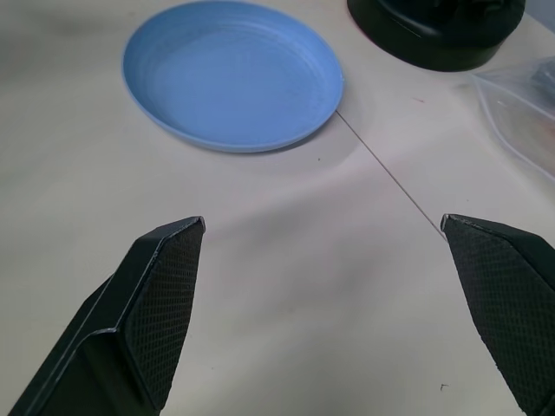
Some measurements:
As seen in the photo, which lies farther from the camera: point [233, 369] or point [185, 240]? point [233, 369]
Work out which of point [347, 239] and point [264, 62] is closer to the camera. point [347, 239]
Along the viewing direction, how far away is point [389, 238]? approx. 10.7 in
need distance point [347, 239] to point [185, 240] approx. 7.7 in
From point [191, 278], how far is point [389, 238]? approx. 8.4 in
